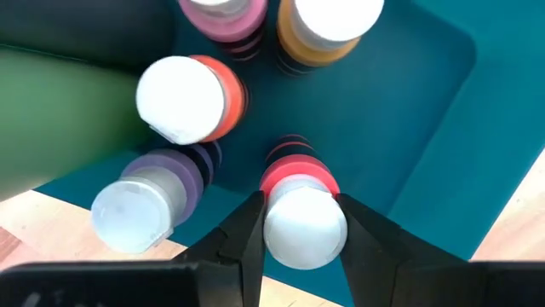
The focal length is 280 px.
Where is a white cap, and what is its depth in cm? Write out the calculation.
Position in the image: (180, 97)
Endpoints: (146, 70), (216, 126)
Apparent size = sqrt((216 - 146)**2 + (126 - 70)**2) = 90 px
Real size ~ 2.6 cm
Distance = focal length * real size / apparent size = 280 * 2.6 / 90 = 8.1 cm
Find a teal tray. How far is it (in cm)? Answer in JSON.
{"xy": [419, 118], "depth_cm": 19.3}
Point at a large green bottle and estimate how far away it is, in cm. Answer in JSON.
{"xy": [71, 122], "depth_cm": 9.1}
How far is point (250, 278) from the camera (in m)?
0.072
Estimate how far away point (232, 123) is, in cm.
10.8
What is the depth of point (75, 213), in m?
0.195
